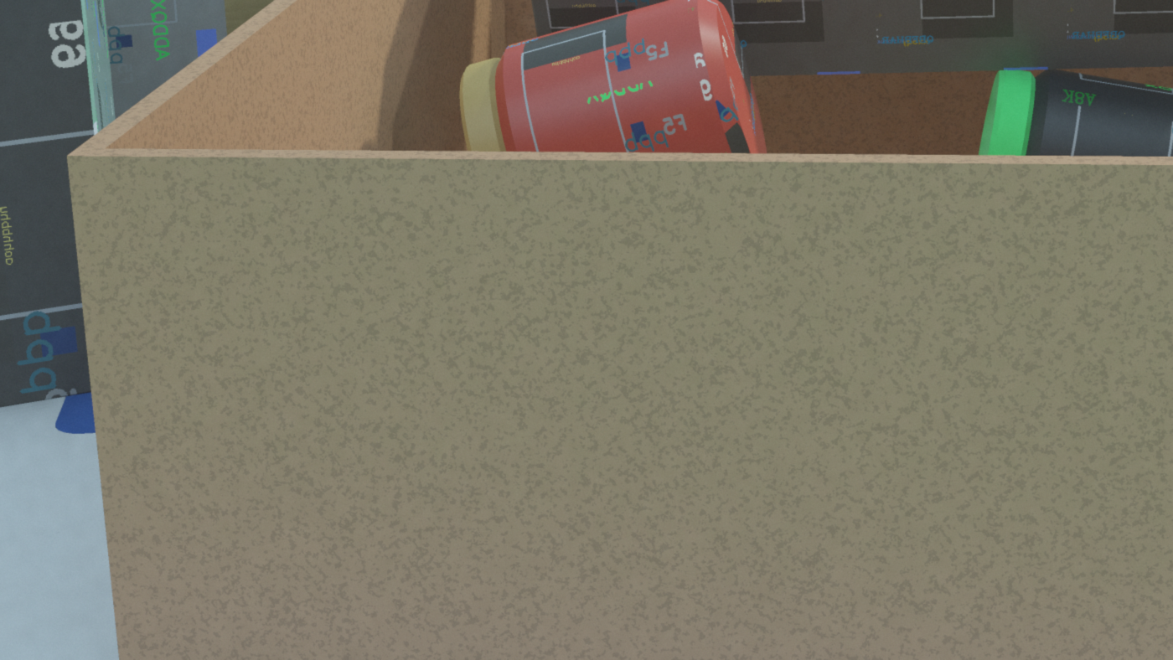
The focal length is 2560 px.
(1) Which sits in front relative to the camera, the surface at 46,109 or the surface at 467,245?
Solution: the surface at 467,245
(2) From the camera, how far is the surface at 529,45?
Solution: 100.6cm
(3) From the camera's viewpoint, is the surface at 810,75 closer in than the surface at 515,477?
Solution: no
